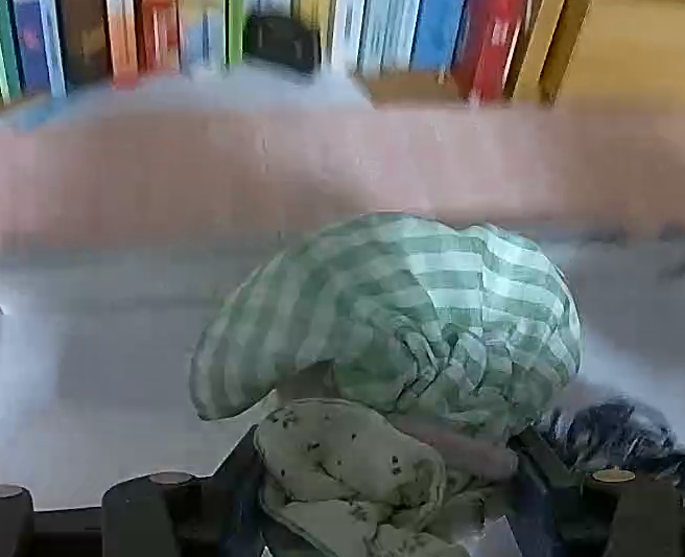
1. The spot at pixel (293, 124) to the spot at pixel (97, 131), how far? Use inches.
It's about 3.6 in.
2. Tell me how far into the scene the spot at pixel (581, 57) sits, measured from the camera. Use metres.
Somewhere near 0.362 m.
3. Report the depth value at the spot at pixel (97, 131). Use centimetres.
The spot at pixel (97, 131) sits about 34.7 cm away.
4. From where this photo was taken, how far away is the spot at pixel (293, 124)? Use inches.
Approximately 14.2 in.
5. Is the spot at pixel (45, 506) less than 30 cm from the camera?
Yes.
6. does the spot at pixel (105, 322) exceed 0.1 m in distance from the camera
Yes.
